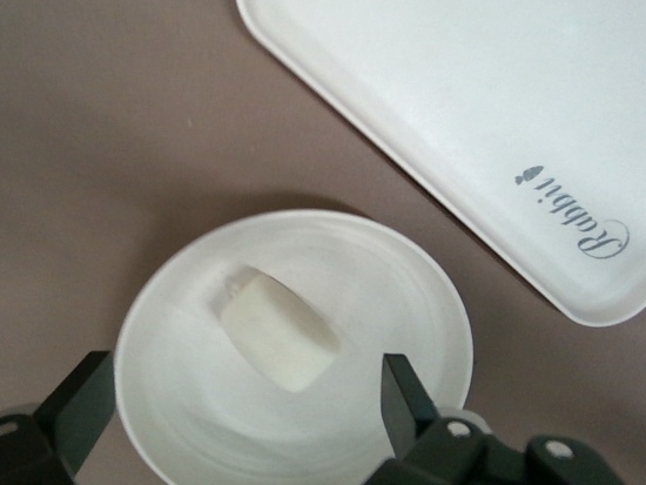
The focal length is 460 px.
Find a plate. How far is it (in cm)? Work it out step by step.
Position in the image: (206, 419)
Opposite edges: (116, 347), (471, 347)
Apparent span = 471 - 116 = 355 px
Actual span: about 19.6 cm
Distance = focal length * actual span / apparent span = 460 * 19.6 / 355 = 25.4 cm
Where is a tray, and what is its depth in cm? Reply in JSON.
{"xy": [479, 47], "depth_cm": 23.1}
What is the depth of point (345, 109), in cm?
23.4
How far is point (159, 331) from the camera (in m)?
0.252
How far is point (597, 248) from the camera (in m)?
0.267
